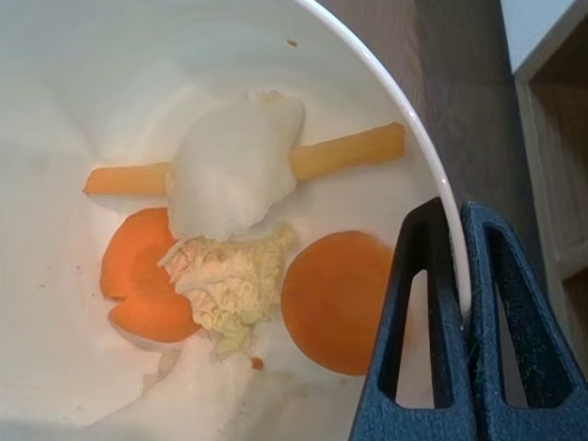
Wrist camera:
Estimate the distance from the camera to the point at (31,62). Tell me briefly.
The depth is 0.136 meters.
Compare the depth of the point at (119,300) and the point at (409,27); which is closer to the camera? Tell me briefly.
The nearer one is the point at (119,300).
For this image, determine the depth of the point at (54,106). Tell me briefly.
The depth is 0.149 meters.
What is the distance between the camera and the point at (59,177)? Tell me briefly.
0.161 meters or so.
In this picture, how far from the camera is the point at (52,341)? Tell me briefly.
Somewhere near 0.162 meters.
